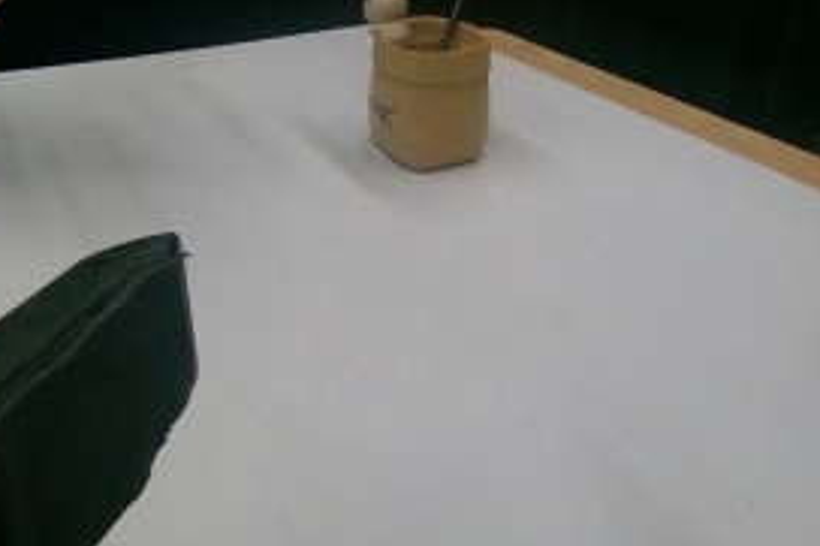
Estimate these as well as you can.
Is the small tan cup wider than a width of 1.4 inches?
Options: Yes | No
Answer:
Yes
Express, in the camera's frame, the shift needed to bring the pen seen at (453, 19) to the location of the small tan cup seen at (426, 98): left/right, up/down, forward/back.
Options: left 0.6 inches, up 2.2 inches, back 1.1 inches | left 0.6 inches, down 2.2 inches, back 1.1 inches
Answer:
left 0.6 inches, down 2.2 inches, back 1.1 inches
